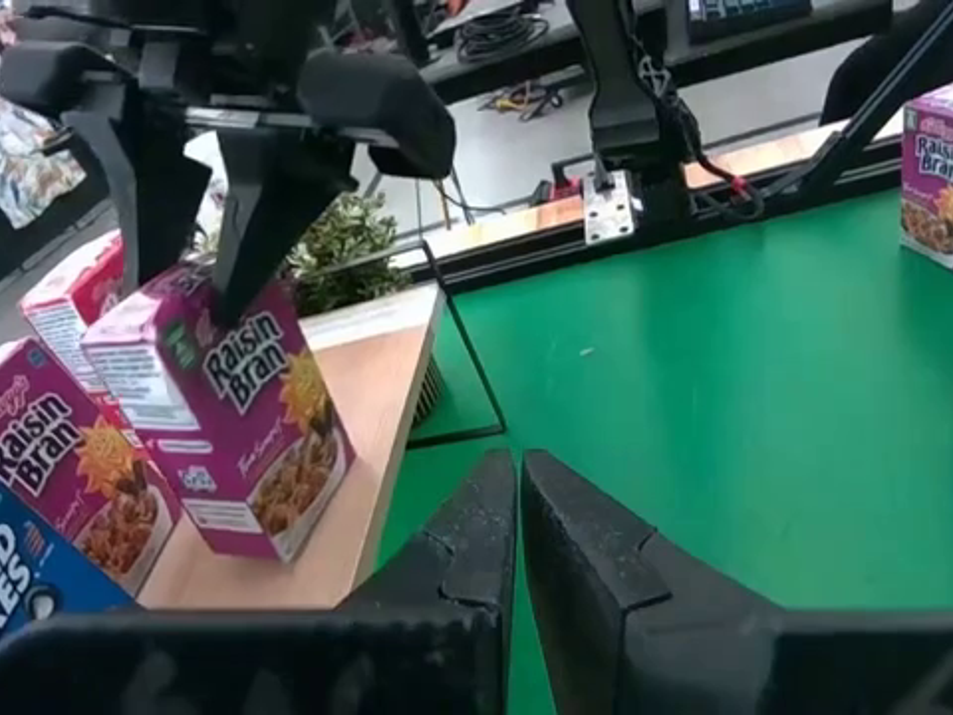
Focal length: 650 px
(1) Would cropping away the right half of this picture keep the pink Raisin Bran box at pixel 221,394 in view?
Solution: yes
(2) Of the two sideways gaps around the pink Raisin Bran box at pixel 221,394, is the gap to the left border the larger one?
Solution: no
